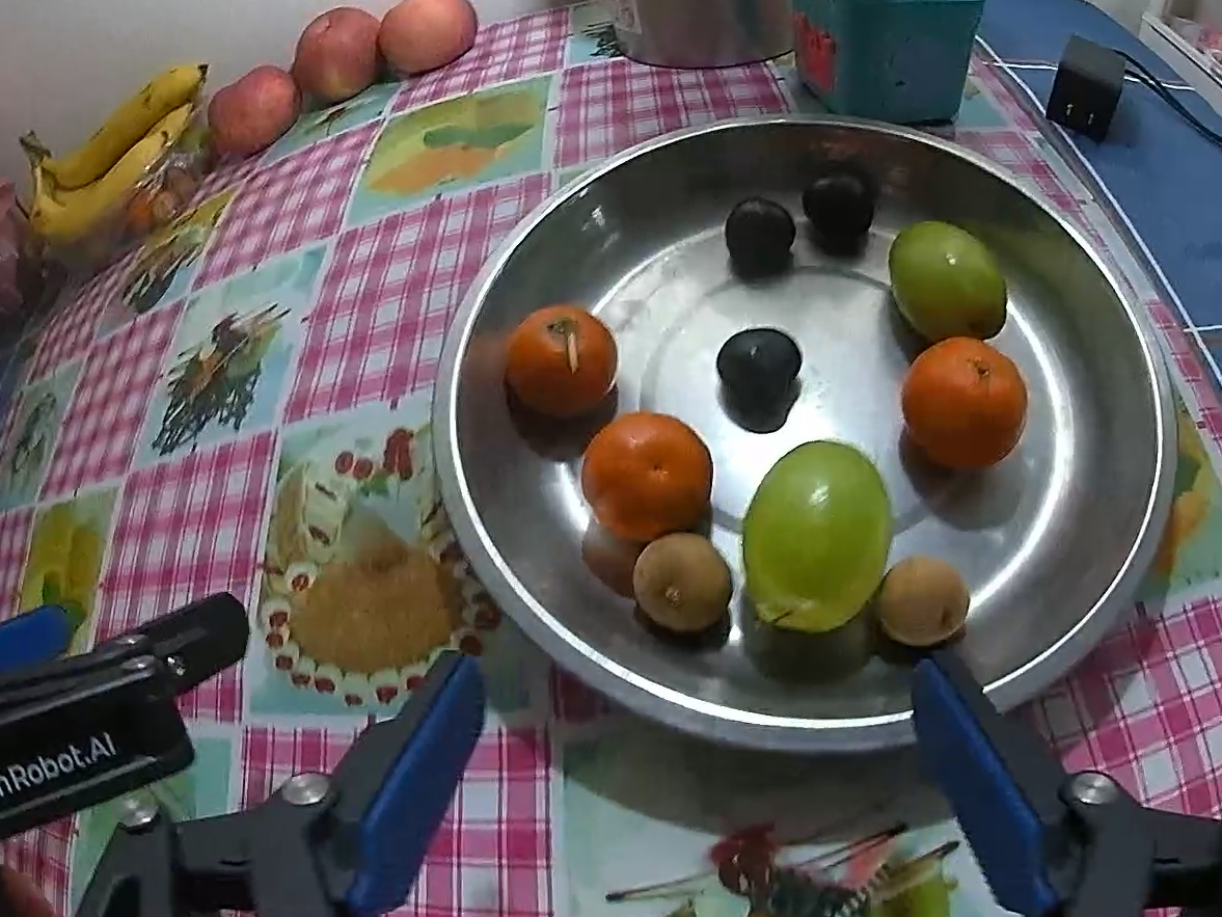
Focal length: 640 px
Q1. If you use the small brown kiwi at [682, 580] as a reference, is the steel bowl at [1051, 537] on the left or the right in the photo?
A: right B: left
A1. A: right

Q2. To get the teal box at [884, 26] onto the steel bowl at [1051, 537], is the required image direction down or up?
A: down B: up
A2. A: down

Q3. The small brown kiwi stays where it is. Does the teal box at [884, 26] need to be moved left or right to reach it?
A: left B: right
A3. A: left

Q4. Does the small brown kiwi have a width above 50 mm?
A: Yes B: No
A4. B: No

